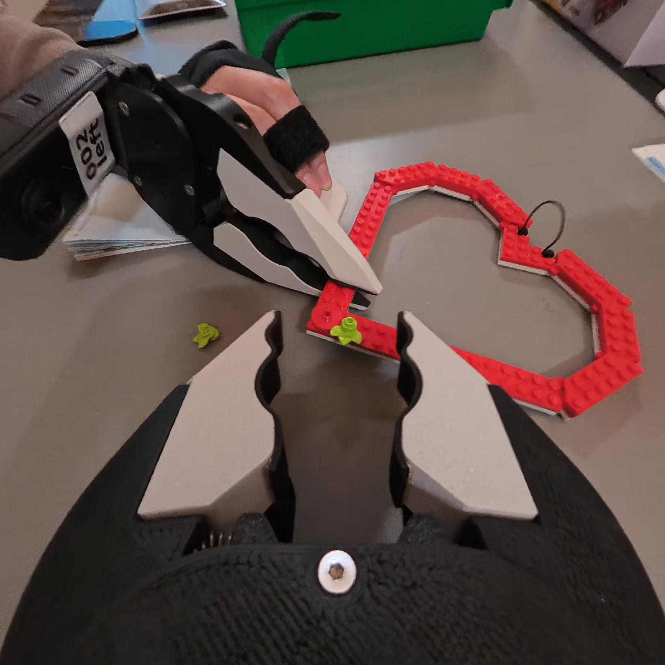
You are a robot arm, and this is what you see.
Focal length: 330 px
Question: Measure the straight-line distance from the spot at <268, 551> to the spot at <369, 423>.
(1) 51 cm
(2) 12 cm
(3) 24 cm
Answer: (2)

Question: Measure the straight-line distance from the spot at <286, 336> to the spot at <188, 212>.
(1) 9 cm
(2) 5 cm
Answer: (1)

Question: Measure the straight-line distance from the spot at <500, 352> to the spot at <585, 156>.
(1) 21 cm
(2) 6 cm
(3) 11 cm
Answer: (1)

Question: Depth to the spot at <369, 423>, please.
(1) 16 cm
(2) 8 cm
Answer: (1)

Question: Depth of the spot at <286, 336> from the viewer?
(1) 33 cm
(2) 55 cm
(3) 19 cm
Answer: (3)

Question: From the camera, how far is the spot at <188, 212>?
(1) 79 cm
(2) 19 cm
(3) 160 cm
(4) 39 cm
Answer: (2)

